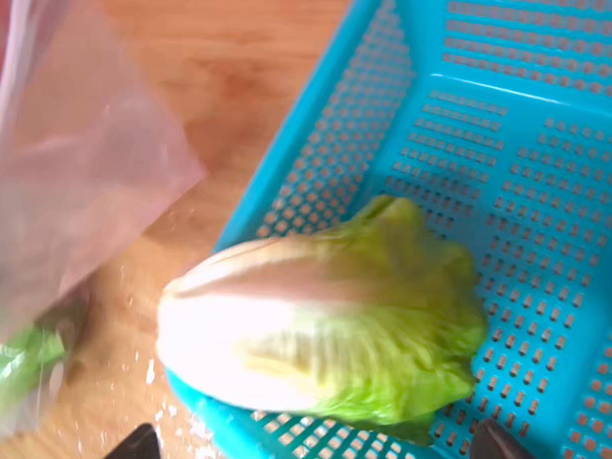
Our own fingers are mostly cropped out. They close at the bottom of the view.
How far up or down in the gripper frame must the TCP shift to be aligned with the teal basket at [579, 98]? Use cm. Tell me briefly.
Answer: Go 6.5 cm up.
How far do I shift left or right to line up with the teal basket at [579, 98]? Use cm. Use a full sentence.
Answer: The side-to-side move that centers the gripper on the teal basket at [579, 98] is 20.7 cm to the right.
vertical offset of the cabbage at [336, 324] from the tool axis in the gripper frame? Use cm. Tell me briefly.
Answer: Go 2.1 cm down.
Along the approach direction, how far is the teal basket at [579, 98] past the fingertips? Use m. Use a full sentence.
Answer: The gripper's remaining advance to be level with the teal basket at [579, 98] is 0.232 m.
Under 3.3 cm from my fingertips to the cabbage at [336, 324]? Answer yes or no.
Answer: no
